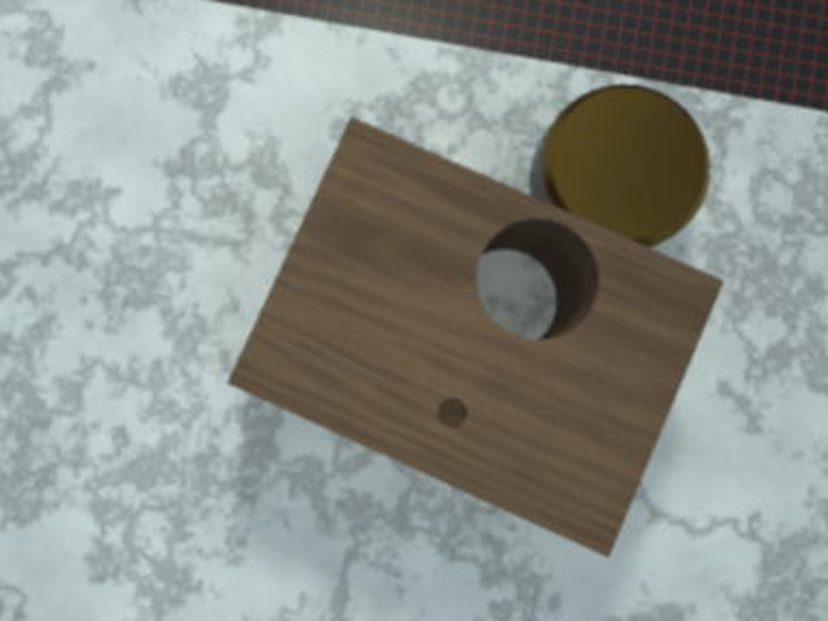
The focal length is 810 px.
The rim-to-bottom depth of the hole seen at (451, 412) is 8mm.
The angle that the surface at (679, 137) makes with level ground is 0 degrees.
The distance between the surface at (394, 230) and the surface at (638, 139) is 141mm.
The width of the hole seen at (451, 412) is 13mm.
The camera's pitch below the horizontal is 82 degrees.
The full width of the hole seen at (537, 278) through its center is 54mm.
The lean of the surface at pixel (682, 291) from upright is 90 degrees.
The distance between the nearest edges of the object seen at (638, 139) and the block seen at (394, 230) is 5mm.
